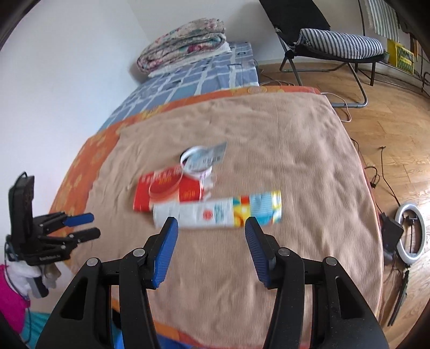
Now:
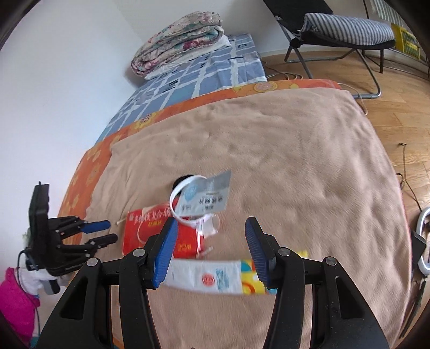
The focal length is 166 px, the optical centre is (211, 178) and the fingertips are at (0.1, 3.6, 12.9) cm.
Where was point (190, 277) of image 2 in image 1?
[193, 214]
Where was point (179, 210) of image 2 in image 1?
[187, 168]
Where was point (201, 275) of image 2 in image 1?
[203, 211]
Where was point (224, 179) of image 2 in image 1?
[221, 148]
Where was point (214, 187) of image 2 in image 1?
[214, 152]
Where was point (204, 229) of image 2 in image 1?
[204, 183]
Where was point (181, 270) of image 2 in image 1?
[186, 210]
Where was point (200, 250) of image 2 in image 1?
[202, 196]
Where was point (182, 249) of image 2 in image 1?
[187, 195]
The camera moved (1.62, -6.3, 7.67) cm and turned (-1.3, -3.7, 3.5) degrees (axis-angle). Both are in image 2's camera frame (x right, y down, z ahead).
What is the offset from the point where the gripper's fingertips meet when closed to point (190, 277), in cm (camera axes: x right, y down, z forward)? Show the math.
Match in image 1: (193, 214)
Lens distortion: too large to triangulate
Estimated depth ≈ 16.2 cm
Right of the camera ≈ -2.4 cm
Down from the camera ≈ 11.2 cm
Offset = (right, down, depth) - fingertips = (-2.4, 11.2, 16.2) - (0.1, 3.6, 12.9) = (-2.5, 7.6, 3.3) cm
Would the fingertips close on that exact spot? no
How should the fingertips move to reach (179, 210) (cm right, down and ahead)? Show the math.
Match in image 1: (187, 168)
Lens distortion: small
Corrected for the turn = (187, 168) rotated by (1.3, 3.7, -3.5) degrees = (197, 165)
Disparity in y = 165 - 210 = -45 px
Pixels from centre = 165 - 178 = -13 px
Depth = (focal length * move down - pixels from centre * move ahead) / disparity = (166 * (-6.3) - (-13) * 7.67) / (-45) = (-1045.8 - (-99.71)) / (-45) = -946.09 / (-45) = 21.0 cm
Right of the camera ≈ -4.1 cm
Down from the camera ≈ 4.3 cm
Offset = (right, down, depth) - fingertips = (-4.1, 4.3, 21.0) - (0.1, 3.6, 12.9) = (-4.2, 0.7, 8.1) cm
Would the fingertips close on that exact spot? no
